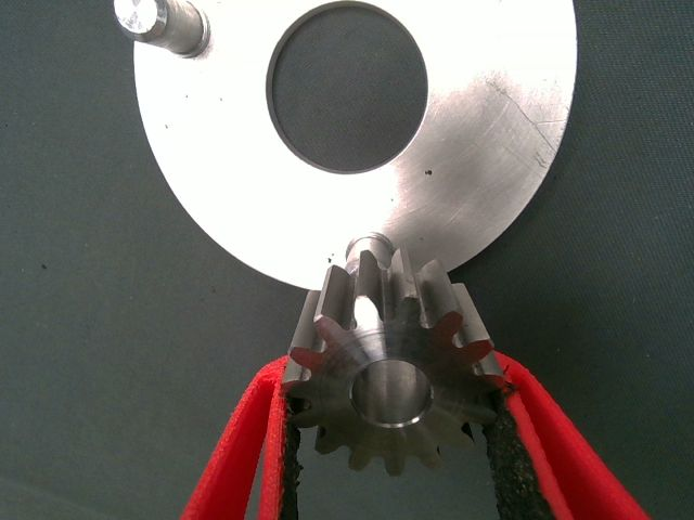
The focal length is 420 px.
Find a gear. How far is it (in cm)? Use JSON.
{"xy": [394, 376], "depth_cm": 8.2}
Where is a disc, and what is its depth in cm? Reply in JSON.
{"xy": [500, 59], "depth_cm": 12.0}
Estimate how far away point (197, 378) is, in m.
0.172
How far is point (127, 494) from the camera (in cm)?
19.8
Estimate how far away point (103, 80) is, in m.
0.136
